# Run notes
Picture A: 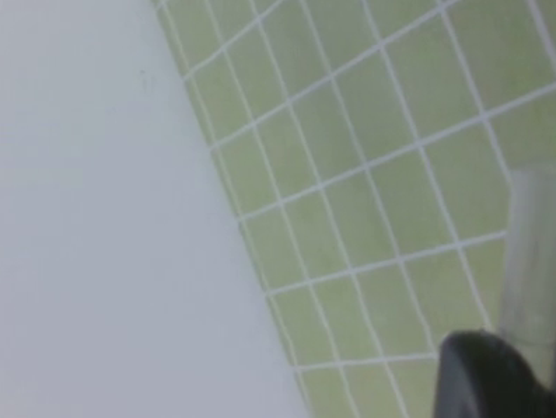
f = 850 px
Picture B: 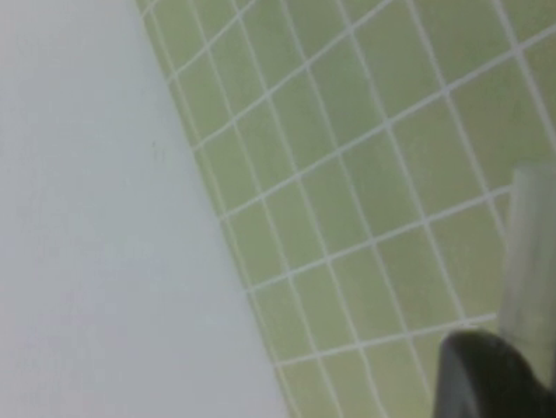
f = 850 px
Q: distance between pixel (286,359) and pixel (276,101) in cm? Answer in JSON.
{"value_cm": 17.0}
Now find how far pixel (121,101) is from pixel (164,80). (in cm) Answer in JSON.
{"value_cm": 3.5}
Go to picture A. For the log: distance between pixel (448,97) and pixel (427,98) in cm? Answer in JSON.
{"value_cm": 1.3}
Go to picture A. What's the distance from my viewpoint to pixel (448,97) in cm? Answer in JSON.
{"value_cm": 38.4}
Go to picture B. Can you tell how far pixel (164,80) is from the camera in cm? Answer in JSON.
{"value_cm": 57.5}
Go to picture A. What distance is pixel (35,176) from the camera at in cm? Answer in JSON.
{"value_cm": 49.6}
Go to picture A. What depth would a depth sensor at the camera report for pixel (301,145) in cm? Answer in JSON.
{"value_cm": 47.8}
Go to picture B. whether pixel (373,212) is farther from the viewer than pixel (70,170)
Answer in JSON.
{"value": false}
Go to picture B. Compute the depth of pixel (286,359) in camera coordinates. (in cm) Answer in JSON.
{"value_cm": 54.7}
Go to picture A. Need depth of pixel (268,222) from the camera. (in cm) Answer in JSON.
{"value_cm": 52.5}
